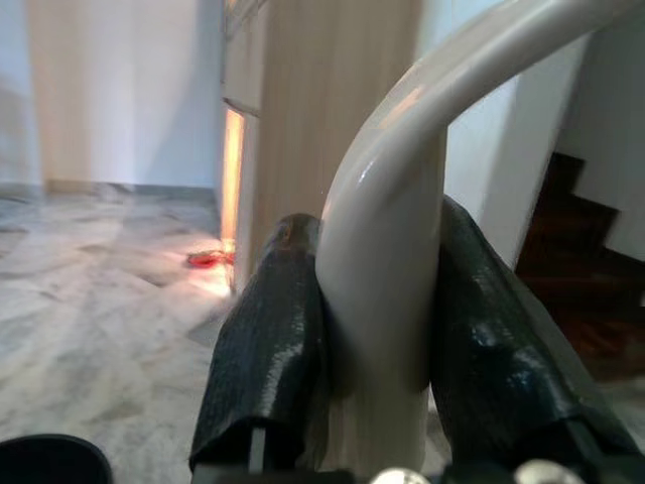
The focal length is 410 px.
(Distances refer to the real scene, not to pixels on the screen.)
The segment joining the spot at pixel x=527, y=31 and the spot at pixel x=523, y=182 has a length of 0.936 m.
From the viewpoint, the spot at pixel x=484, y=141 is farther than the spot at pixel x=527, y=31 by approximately 0.839 m.
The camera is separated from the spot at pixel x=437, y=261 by 0.065 m.
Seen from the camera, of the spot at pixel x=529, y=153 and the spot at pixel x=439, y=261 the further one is the spot at pixel x=529, y=153.
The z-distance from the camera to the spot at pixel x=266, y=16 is 1.035 m.
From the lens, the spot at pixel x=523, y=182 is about 0.916 m away.
